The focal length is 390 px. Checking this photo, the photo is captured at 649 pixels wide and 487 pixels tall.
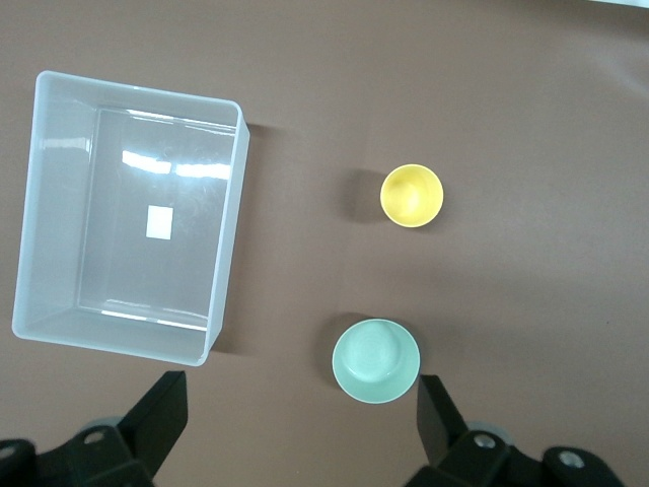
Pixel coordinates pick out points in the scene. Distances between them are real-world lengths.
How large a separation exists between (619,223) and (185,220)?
631 mm

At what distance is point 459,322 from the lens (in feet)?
1.896

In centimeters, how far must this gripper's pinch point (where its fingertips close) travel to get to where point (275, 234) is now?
41.6

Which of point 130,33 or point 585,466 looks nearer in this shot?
point 585,466

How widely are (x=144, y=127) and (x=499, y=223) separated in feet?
1.728

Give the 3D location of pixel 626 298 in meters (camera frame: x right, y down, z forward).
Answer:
(0.442, 0.075, 0.577)

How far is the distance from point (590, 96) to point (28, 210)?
759 millimetres

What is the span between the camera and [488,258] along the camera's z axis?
1.873 feet

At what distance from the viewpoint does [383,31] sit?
0.546 m

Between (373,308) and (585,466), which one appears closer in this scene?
(585,466)

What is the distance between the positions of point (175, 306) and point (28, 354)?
232mm

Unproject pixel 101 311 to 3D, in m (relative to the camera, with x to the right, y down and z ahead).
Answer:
(-0.333, 0.094, 0.575)

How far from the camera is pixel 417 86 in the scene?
552mm

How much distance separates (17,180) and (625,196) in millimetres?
877

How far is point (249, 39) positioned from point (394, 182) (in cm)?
28.5

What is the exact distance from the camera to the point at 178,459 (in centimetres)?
59.3

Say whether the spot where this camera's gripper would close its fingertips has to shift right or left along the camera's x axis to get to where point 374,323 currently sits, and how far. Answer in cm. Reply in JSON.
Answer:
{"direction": "right", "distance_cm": 7.9}

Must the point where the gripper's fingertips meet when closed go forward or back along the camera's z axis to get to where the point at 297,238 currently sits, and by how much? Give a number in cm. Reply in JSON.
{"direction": "forward", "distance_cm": 40.4}

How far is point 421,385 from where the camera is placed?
14.4 cm

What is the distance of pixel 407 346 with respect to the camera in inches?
22.39

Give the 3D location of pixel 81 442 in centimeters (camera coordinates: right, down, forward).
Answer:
(-6.4, 5.1, 10.2)

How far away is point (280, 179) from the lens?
56.1cm

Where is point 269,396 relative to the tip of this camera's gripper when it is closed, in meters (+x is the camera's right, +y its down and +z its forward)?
(-0.077, 0.160, 0.422)

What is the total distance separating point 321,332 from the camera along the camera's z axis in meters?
0.579
